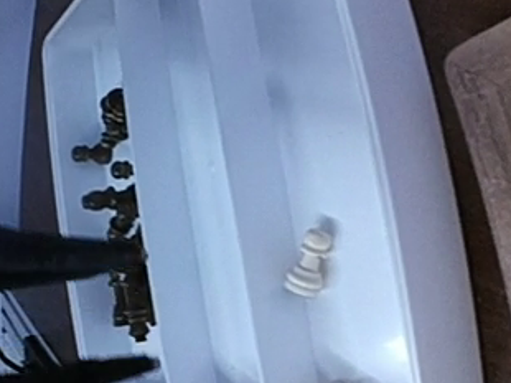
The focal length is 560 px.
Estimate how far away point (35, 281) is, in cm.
14.3
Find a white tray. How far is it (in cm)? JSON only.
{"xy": [249, 17], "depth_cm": 26.0}
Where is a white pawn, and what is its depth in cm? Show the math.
Location: (304, 278)
Opposite edges: (298, 295), (327, 232)
Apparent size = sqrt((327 - 298)^2 + (295 - 232)^2) = 69 px
Actual size: about 2.9 cm
Distance from the camera = focal length * actual size / apparent size = 560 * 2.9 / 69 = 23.5 cm
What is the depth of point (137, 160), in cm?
30.3
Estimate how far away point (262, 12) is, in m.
0.26
